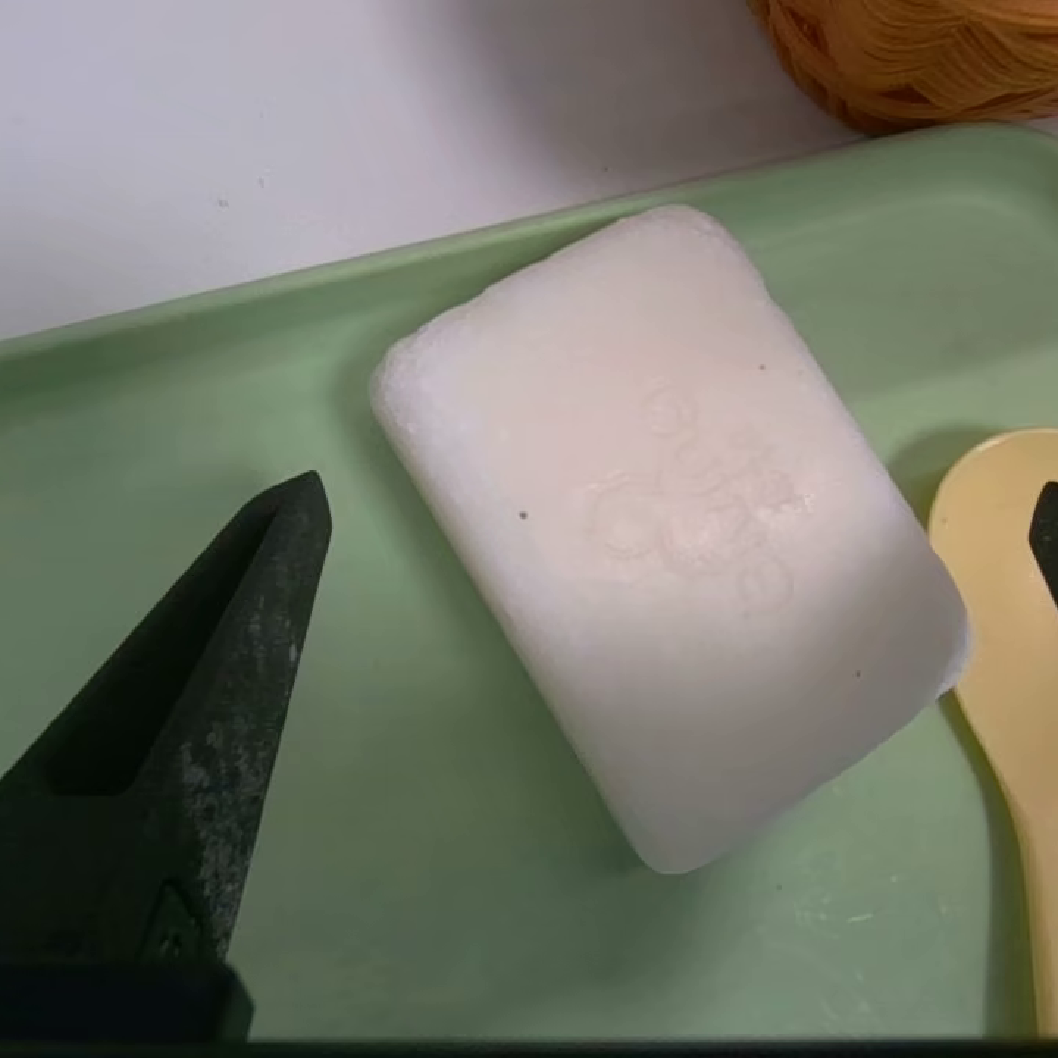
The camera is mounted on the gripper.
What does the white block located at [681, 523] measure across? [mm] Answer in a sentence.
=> For the white block located at [681, 523], the width is 59 mm.
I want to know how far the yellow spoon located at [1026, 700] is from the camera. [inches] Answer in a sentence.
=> Measured from the camera, the yellow spoon located at [1026, 700] is 6.2 in away.
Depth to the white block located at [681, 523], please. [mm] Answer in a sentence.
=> The white block located at [681, 523] sits 133 mm from the camera.
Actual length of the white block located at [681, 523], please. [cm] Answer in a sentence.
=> End to end, the white block located at [681, 523] spans about 8.4 cm.
